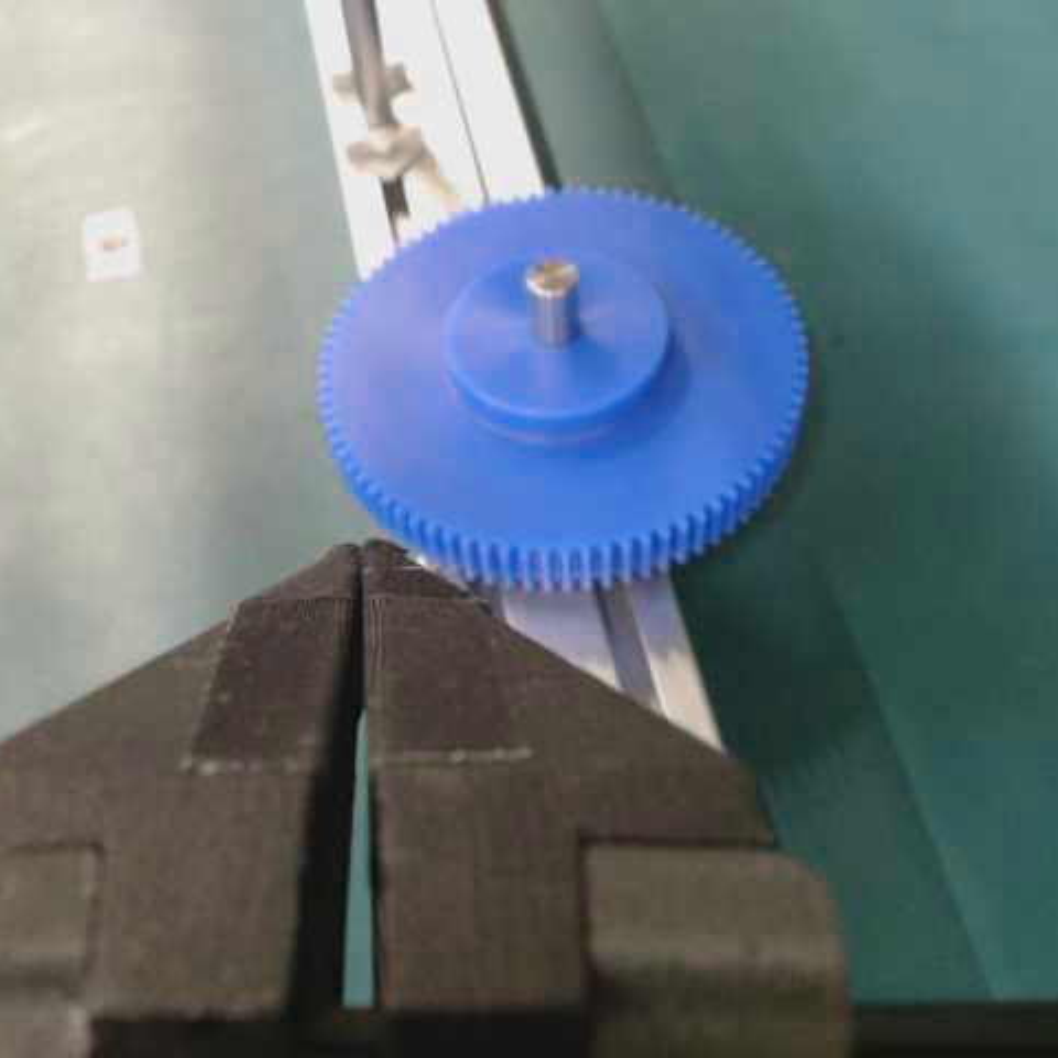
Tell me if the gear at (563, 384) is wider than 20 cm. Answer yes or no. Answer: no
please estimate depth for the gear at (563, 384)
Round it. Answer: 32 cm
